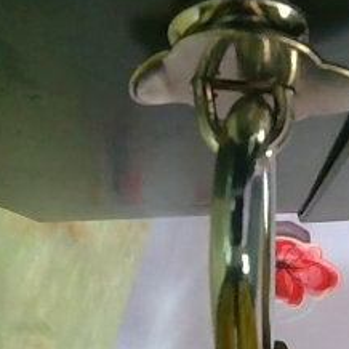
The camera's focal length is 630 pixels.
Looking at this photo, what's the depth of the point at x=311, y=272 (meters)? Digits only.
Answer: 0.650
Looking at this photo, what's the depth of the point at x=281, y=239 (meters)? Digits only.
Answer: 0.664
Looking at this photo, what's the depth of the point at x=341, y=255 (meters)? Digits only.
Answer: 0.655
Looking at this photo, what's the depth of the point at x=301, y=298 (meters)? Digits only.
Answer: 0.641
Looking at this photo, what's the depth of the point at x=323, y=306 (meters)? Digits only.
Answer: 0.637
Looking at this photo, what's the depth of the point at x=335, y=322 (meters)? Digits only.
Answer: 0.631
